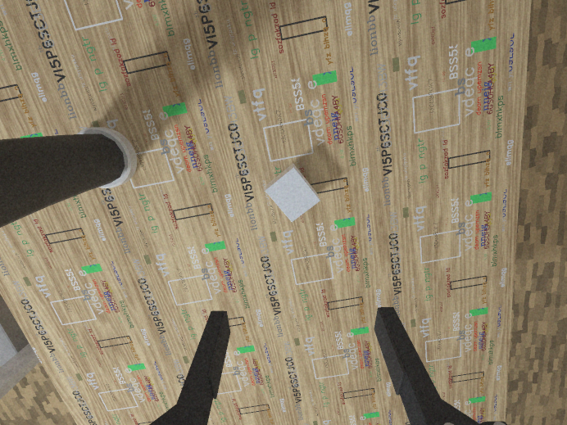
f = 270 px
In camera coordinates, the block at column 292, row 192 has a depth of 0.40 metres.
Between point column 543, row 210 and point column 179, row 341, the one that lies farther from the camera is point column 543, row 210.
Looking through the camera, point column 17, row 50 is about 0.39 metres away.
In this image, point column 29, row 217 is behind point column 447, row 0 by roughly 0.10 metres.
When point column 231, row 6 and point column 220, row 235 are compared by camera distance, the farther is point column 220, row 235.
